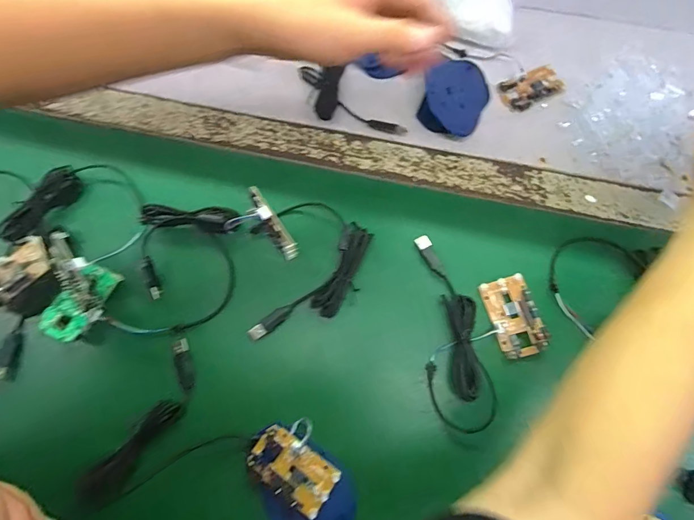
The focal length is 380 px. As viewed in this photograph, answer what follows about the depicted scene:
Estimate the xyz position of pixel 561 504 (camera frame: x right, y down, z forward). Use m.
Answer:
(0.115, 0.131, 0.204)

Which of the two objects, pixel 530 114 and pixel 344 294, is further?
pixel 530 114

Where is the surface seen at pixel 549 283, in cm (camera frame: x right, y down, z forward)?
(21.3, 2.5, 40.0)

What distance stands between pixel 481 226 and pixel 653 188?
8.07 inches

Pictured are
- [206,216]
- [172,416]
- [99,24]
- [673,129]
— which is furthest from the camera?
[673,129]

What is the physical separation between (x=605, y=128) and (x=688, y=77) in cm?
14.4

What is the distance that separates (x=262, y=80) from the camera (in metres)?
0.491

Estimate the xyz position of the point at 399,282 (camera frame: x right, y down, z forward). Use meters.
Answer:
(0.057, 0.025, 0.412)

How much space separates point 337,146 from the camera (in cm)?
45.2

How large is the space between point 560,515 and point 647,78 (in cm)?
52.0

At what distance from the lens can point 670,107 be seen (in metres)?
0.457

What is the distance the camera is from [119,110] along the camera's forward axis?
475 mm

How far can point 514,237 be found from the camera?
41.0cm

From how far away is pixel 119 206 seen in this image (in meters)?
0.457

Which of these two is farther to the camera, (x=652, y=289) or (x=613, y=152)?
(x=613, y=152)

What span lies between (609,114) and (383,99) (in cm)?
26.6

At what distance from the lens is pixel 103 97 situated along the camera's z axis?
1.571ft

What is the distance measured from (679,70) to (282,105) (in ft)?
1.633

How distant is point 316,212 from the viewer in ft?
1.396

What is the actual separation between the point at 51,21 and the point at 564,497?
42.4cm

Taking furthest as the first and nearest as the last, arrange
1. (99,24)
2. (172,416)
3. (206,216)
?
(206,216)
(172,416)
(99,24)

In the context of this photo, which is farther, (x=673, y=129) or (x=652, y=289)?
(x=673, y=129)

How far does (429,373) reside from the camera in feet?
1.249
